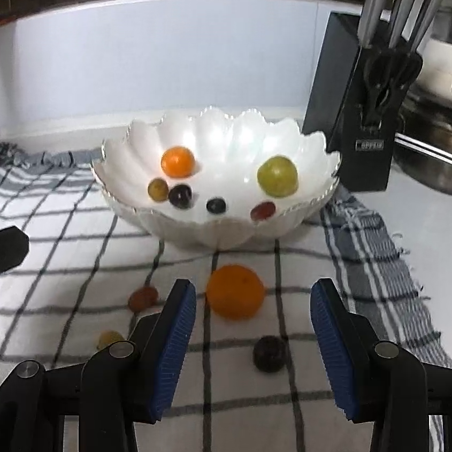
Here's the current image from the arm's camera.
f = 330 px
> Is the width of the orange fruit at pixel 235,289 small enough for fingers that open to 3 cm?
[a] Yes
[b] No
b
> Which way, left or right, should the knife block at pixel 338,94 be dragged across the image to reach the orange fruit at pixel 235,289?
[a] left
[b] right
a
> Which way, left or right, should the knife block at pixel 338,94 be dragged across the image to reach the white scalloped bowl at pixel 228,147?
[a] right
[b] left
b
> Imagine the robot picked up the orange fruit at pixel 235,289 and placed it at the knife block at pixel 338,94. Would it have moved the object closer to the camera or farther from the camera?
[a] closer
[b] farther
b
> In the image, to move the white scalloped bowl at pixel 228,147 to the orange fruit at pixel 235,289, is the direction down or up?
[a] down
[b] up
a
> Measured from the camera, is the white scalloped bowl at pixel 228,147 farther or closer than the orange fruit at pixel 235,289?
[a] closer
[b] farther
b
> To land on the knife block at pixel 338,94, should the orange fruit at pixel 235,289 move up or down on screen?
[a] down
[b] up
b
